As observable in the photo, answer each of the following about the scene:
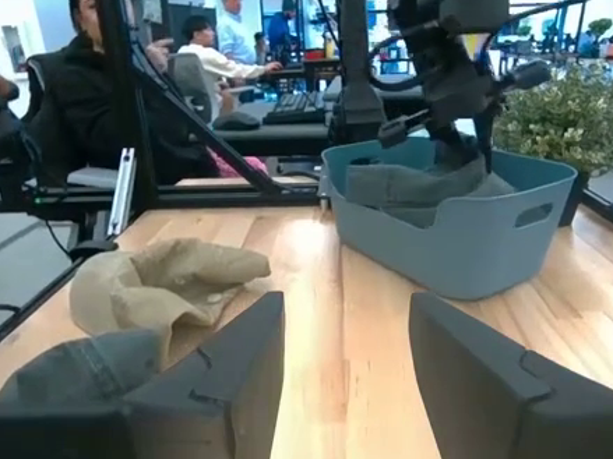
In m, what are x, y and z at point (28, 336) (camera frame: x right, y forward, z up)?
(-0.275, 0.445, -0.106)

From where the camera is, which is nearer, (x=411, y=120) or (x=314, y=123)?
(x=411, y=120)

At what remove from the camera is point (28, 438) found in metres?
0.04

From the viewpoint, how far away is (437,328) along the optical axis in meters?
0.09

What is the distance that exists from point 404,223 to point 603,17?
16.715ft

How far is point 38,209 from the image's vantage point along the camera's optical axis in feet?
2.78

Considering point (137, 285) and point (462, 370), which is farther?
point (137, 285)

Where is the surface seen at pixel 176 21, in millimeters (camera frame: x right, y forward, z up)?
(-1104, 3864, 1772)

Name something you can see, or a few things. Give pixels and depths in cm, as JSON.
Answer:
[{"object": "table", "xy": [334, 350], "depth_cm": 41.0}]

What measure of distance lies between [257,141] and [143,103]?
351 mm

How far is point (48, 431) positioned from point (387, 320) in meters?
0.43

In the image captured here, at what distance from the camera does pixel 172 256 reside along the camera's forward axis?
1.550 feet

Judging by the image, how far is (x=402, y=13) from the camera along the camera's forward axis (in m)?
0.46

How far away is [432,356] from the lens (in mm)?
91

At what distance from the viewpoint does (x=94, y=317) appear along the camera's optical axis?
0.43 m

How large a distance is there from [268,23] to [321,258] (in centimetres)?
397.8

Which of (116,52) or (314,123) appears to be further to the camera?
(314,123)

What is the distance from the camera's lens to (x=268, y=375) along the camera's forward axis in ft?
0.26
